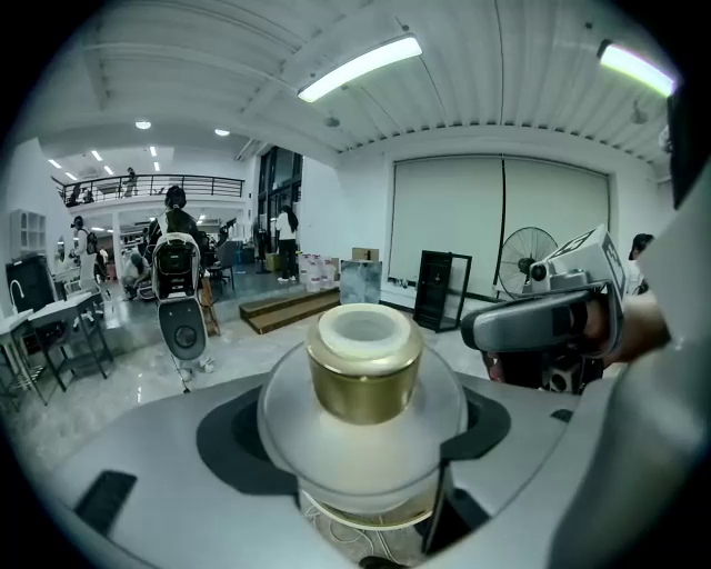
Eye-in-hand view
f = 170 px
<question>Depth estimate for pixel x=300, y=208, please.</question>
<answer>Roughly 4.355 m from the viewpoint.</answer>
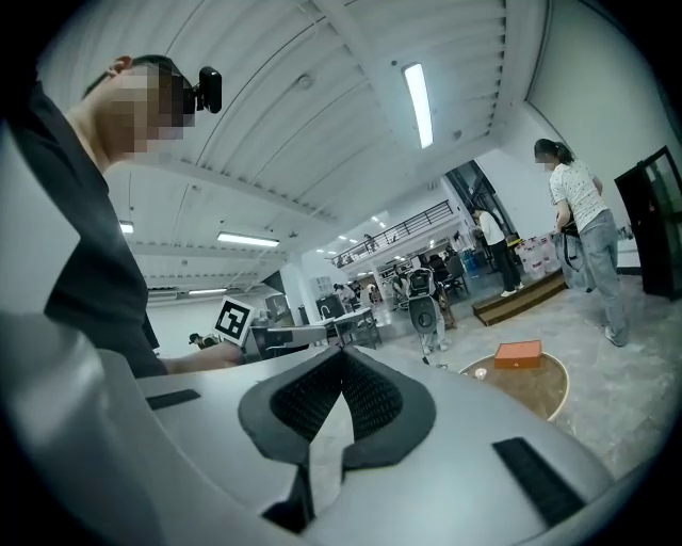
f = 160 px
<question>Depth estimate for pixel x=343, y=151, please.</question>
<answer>Roughly 1.919 m from the viewpoint.</answer>
